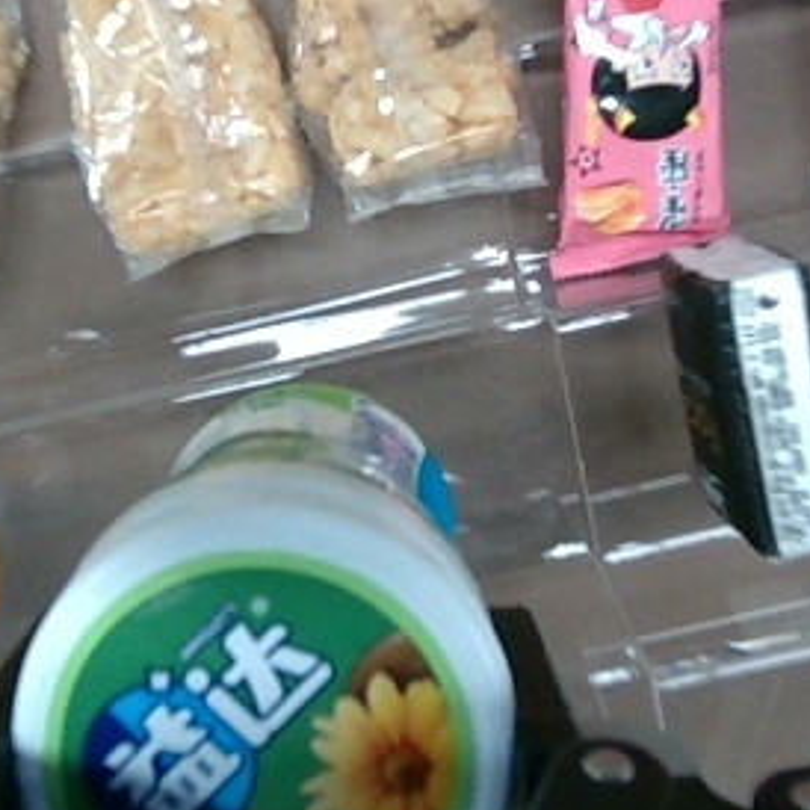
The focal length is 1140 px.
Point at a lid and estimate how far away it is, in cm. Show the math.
Position in the image: (264, 731)
Edge pixels: (13, 712), (512, 712)
Apparent size = 512 - 13 = 499 px
Real size ≈ 5.3 cm
Depth = focal length · real size / apparent size = 1140 · 5.3 / 499 = 12.1 cm
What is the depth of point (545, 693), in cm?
12.0
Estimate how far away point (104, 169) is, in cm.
37.6
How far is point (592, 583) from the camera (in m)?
0.429
